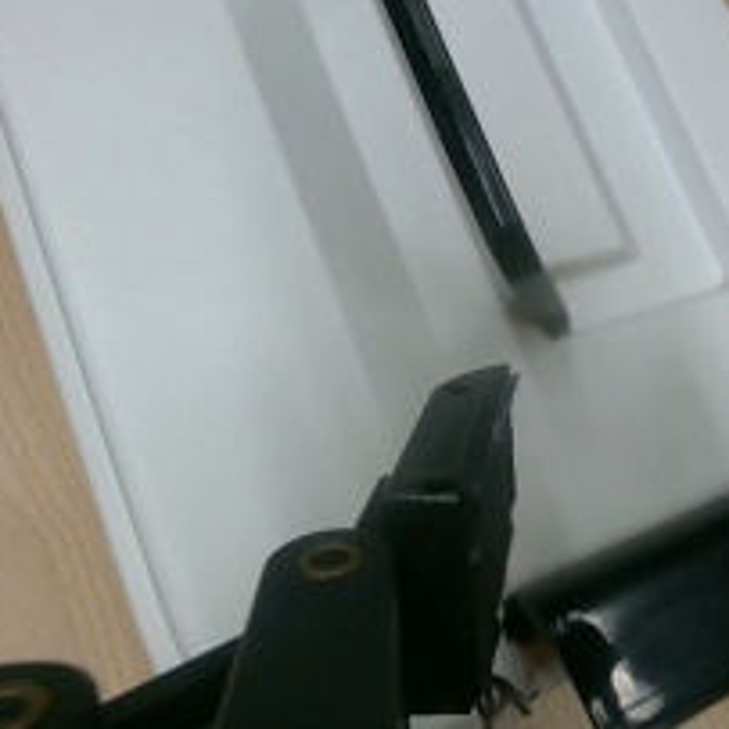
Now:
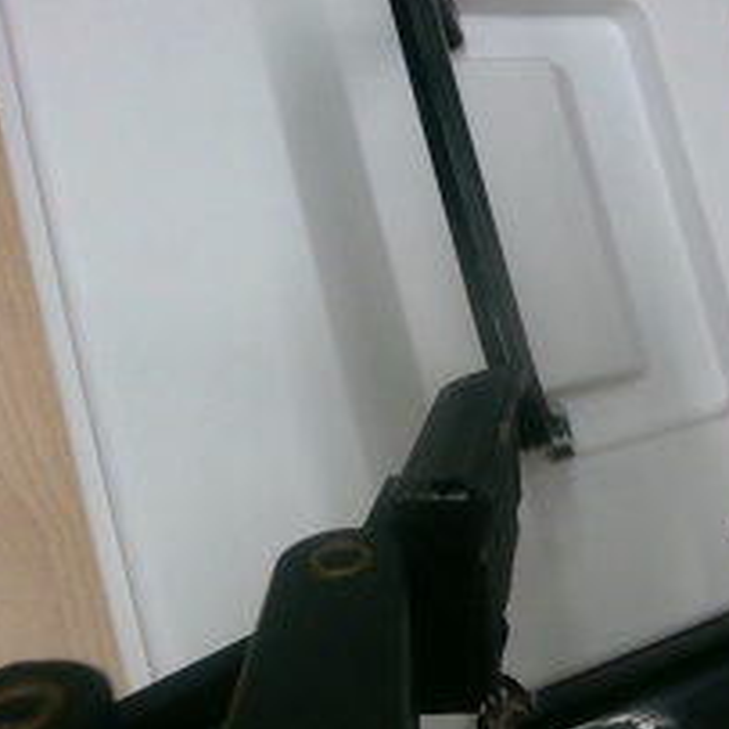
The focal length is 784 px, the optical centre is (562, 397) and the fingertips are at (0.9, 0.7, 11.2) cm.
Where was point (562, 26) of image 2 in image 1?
out of view
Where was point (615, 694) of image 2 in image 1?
[614, 576]
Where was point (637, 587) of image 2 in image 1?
[632, 468]
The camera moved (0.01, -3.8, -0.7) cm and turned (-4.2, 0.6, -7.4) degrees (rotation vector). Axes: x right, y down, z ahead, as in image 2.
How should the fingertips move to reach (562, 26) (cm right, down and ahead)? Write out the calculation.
In image 1: out of view, so can't triangulate
Depth: about 19.4 cm
Right of the camera = (x - centre x) * depth / focal length = (562 - 562) * 19.4 / 784 = 0.0 cm
Down from the camera = (y - centre y) * depth / focal length = (26 - 397) * 19.4 / 784 = -9.2 cm
From the fingertips = (right, down, depth) - fingertips = (0.0, -9.2, 19.4) - (0.9, 0.7, 11.2) = (-0.9, -9.9, 8.2) cm
Between the fingers? no
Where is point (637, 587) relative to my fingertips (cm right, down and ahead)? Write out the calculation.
In image 1: (632, 468)
Lens distortion: small
With the camera's turn undone = (632, 468) rotated by (4.2, -0.6, 7.4) degrees = (617, 418)
Disparity in y = 418 - 587 = -169 px
Pixels from centre = 418 - 397 = 21 px
Depth = (focal length * move down - pixels from centre * move ahead) / disparity = (784 * (-3.8) - 21 * (-0.7)) / (-169) = (-2979.2 - (-14.7)) / (-169) = -2964.5 / (-169) = 17.5 cm
Right of the camera = (x - centre x) * depth / focal length = (637 - 562) * 17.5 / 784 = 1.7 cm
Down from the camera = (y - centre y) * depth / focal length = (587 - 397) * 17.5 / 784 = 4.2 cm
From the fingertips = (right, down, depth) - fingertips = (1.7, 4.2, 17.5) - (0.9, 0.7, 11.2) = (0.8, 3.5, 6.3) cm
Between the fingers? no
